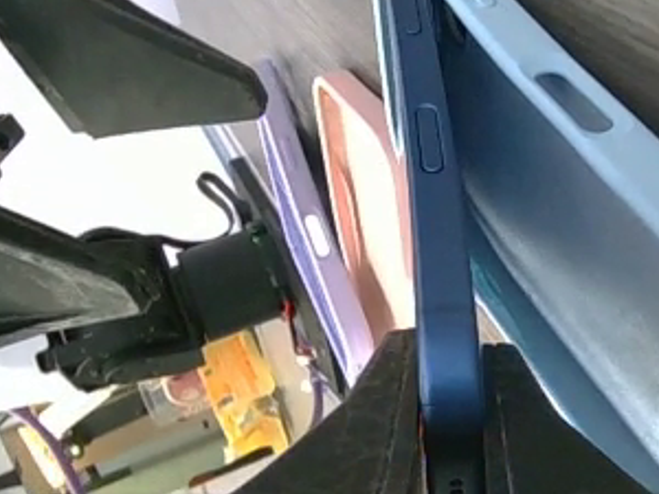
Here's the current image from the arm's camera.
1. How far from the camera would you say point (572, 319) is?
Roughly 7.3 inches from the viewpoint.
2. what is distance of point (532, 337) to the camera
Around 7.5 inches.
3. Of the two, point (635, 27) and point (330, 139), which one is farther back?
It's point (330, 139).
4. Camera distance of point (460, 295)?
Around 4.3 inches.
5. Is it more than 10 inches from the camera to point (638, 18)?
No.
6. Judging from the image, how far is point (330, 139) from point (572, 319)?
About 6.2 inches.
